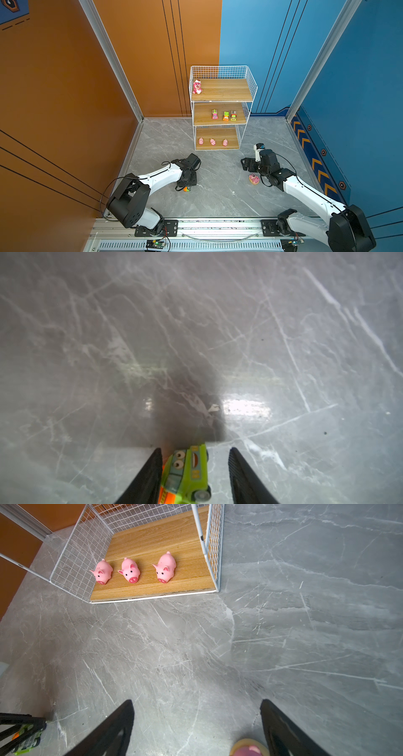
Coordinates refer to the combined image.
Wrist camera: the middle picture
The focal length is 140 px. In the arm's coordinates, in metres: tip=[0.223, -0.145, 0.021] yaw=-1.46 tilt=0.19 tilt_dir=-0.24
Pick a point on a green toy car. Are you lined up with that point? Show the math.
Green toy car: pixel (187, 472)
Going straight down, the gripper lands at: (195, 457)
Offset right in the image ≈ -0.004 m
Offset up in the image ≈ -0.003 m
Image right, in the arm's axes = (cos(yaw), sin(yaw)) = (cos(-1.46), sin(-1.46)) = (0.111, -0.994)
Image up, in the arm's axes = (-sin(yaw), cos(yaw)) = (0.994, 0.111)
Move = offset right * image right + offset up * image up = -0.004 * (0.111, -0.994) + (-0.003) * (0.994, 0.111) = (-0.003, 0.004) m
Target = tip + move = (0.223, -0.145) + (-0.003, 0.004) = (0.220, -0.141) m
Length of the move = sqrt((-0.003)^2 + 0.004^2) = 0.005 m
Lined up (within 0.02 m)? 0.005 < 0.02, so yes
